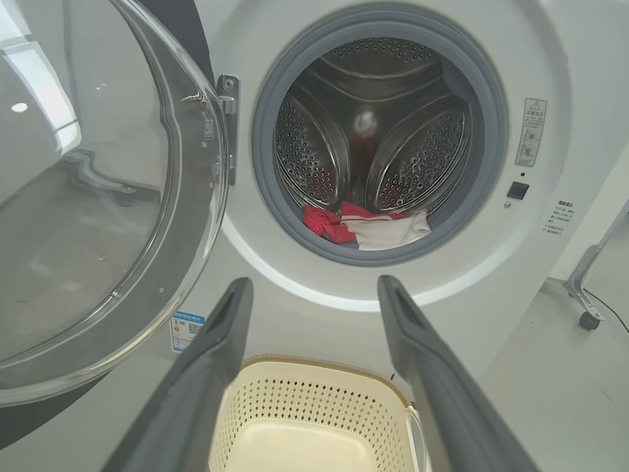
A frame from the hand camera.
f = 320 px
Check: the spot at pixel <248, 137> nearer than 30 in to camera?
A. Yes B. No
A.
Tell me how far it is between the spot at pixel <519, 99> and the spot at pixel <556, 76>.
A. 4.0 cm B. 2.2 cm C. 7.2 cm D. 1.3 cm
A.
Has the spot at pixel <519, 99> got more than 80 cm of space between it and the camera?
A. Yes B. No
B.
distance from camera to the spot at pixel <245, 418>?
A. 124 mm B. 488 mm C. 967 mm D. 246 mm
B.
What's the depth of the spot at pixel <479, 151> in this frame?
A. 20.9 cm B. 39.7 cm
B.
